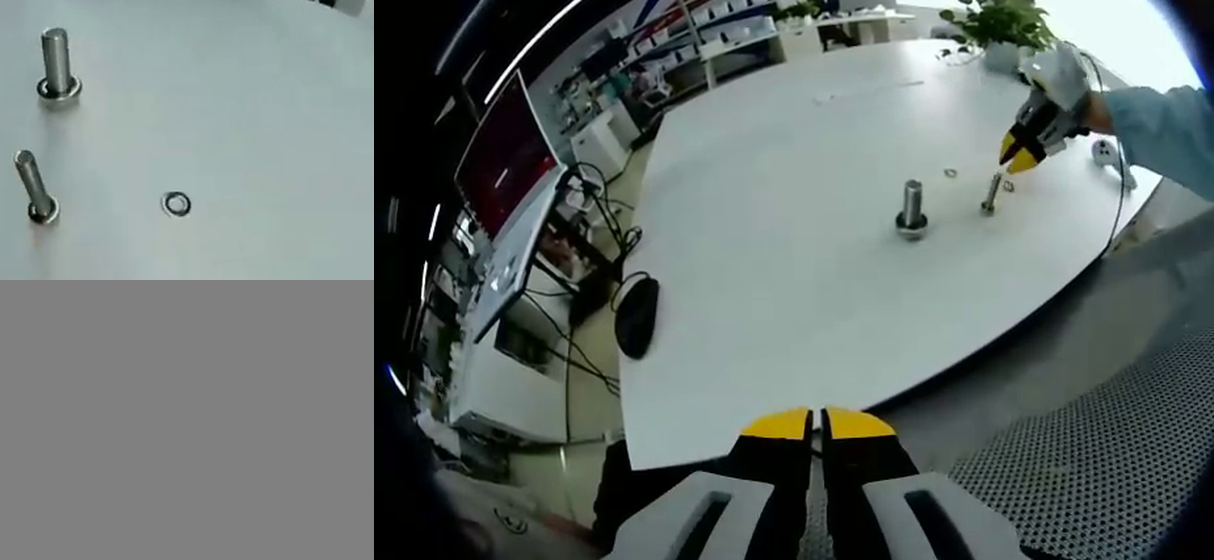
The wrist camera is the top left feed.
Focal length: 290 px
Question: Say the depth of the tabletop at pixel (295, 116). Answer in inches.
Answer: 11.6 inches

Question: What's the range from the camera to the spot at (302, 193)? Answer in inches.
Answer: 8.8 inches

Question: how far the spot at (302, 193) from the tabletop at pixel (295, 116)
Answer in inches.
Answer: 3.9 inches

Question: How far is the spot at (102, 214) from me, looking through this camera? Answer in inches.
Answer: 6.8 inches

